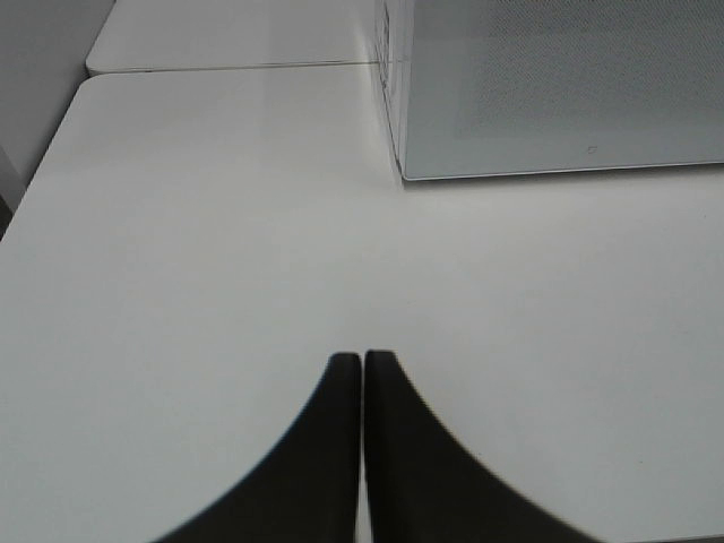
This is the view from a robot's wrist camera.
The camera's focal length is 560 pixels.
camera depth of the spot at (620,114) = 482 mm.
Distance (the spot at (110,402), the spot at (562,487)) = 302 mm.
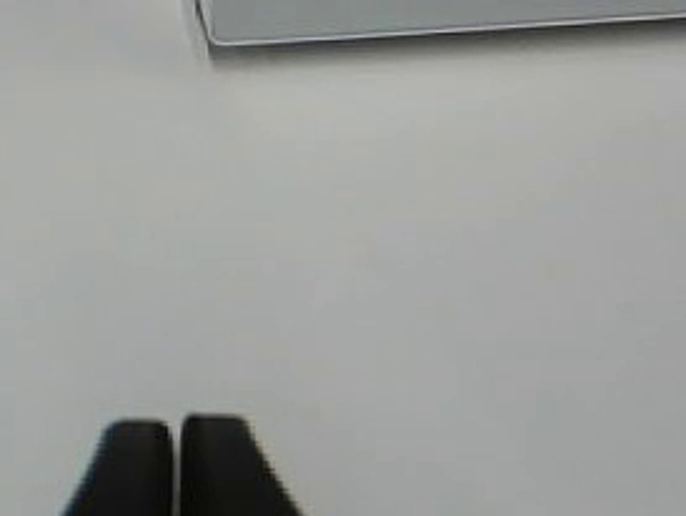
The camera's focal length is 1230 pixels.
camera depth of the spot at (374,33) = 539 mm.
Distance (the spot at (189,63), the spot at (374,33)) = 81 mm.
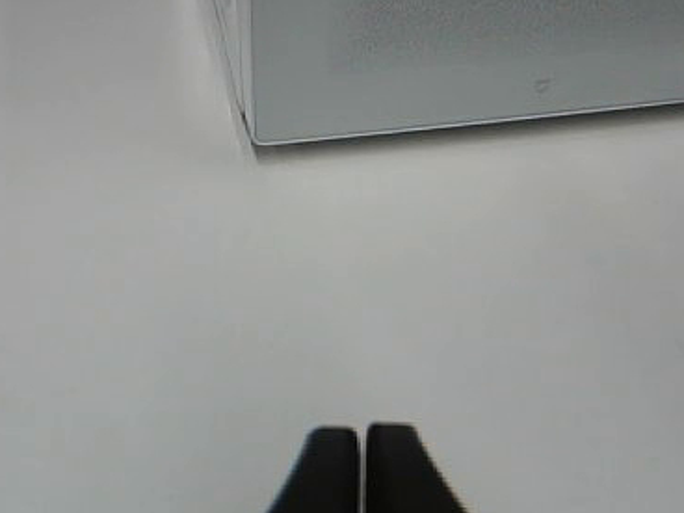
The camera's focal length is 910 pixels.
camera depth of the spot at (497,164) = 548 mm.
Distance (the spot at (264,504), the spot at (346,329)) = 101 mm.
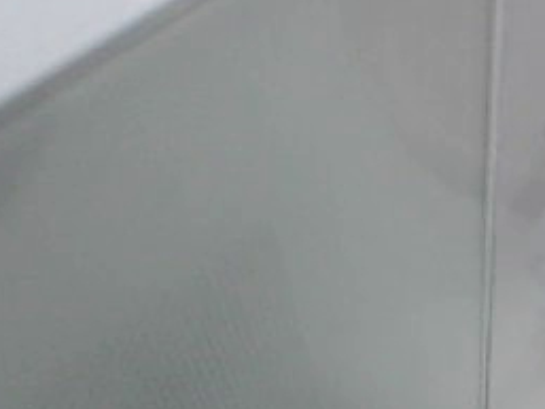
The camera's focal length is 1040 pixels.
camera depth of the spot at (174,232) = 141 mm.
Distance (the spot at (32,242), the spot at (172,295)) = 28 mm.
